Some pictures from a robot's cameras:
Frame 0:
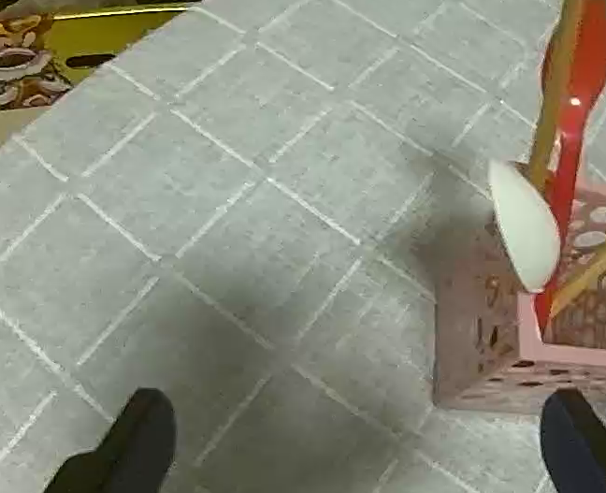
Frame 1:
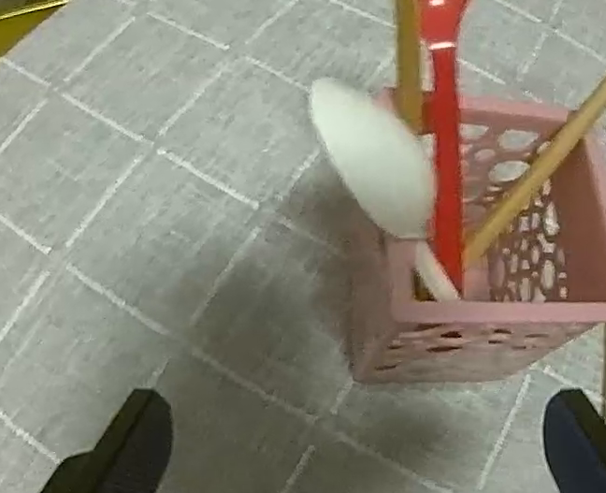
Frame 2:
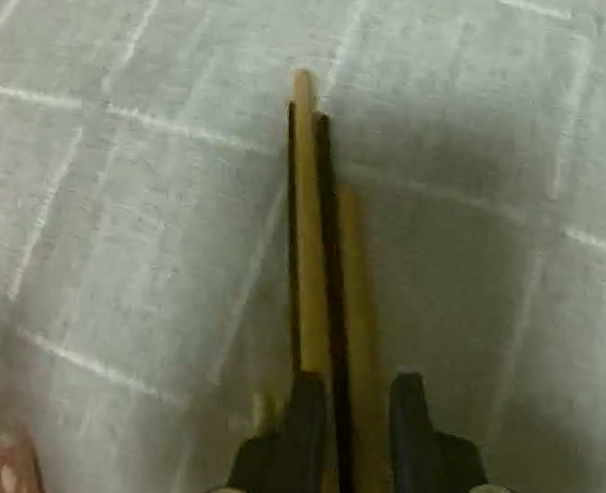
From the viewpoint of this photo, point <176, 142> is one hundred sixty-three millimetres away.
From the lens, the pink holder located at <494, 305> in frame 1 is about one hundred forty-seven millimetres away.
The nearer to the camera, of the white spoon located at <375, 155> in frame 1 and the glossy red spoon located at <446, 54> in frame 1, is the white spoon.
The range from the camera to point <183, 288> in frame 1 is two hundred forty-three millimetres.
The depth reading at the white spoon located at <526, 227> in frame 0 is one hundred fifty-one millimetres.
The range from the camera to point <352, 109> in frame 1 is one hundred twenty-nine millimetres.
